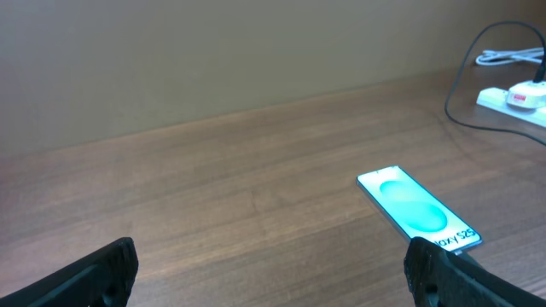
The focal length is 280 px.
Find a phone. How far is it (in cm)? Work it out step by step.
Pixel: (420, 216)
Edge pixels: (368, 173), (459, 250)
Span in pixels = √((459 - 368)² + (250 - 173)²) = 119 px
Physical span ≈ 14.2 cm
Depth = focal length × physical span / span in pixels = 280 × 14.2 / 119 = 33.4 cm
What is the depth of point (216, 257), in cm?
30.7
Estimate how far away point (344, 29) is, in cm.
61.1
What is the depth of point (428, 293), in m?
0.084
